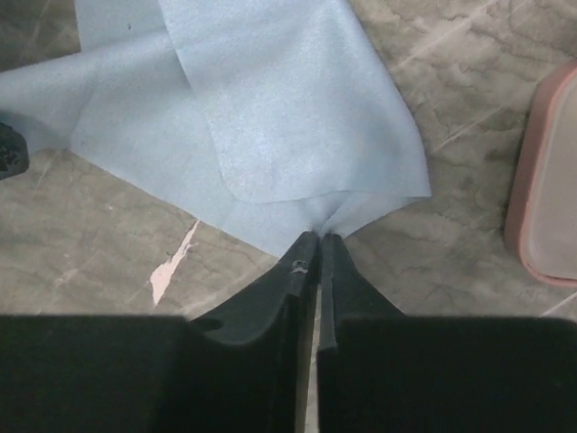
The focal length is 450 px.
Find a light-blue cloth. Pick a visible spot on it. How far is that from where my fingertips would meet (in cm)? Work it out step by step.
Where the fingertips would meet: at (319, 241), depth: about 14.9 cm
Light-blue cloth: at (224, 97), depth: about 13.6 cm
Forward = object depth - fingertip depth = 13.6 - 14.9 = -1.3 cm
Right of the fingertips: about -2.8 cm
Down from the fingertips: about -4.5 cm
Straight-line distance = sqrt(forward^2 + right^2 + down^2) = sqrt((-1.3)^2 + (-2.8)^2 + (-4.5)^2) = 5.5 cm
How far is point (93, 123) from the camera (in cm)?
13.4
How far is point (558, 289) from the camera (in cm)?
15.9
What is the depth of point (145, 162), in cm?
14.3
